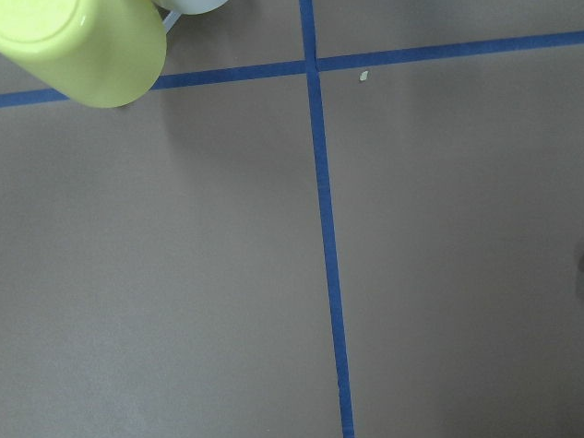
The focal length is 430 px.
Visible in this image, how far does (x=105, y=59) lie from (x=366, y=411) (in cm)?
32.8

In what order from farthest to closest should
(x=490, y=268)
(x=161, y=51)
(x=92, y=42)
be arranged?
(x=490, y=268) → (x=161, y=51) → (x=92, y=42)

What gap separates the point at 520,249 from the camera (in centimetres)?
35.1

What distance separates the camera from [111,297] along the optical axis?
352 mm

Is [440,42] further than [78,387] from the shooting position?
No

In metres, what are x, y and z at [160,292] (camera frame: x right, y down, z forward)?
(-0.108, 0.061, 0.352)

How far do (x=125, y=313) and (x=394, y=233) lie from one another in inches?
9.07

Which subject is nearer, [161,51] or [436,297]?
[161,51]

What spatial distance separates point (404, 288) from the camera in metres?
0.354

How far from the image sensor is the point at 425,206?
0.346m

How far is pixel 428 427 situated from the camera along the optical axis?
1.210 ft

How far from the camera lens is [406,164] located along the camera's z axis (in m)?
0.342

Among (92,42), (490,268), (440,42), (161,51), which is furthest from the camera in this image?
(490,268)

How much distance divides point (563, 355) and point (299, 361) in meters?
0.225

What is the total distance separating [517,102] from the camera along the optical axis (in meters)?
0.338

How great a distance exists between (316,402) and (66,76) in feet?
0.998

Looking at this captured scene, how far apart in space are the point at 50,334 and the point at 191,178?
177 millimetres

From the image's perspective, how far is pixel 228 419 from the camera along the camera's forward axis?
1.199ft

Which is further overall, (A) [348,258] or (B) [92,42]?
(A) [348,258]

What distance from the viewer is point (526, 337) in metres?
0.360

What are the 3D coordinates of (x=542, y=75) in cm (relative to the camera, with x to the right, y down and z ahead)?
(19.6, -11.3, 33.5)

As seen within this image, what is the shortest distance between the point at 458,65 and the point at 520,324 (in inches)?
8.60

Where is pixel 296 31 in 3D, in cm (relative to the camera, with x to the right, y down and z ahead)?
(0.4, -14.3, 32.9)
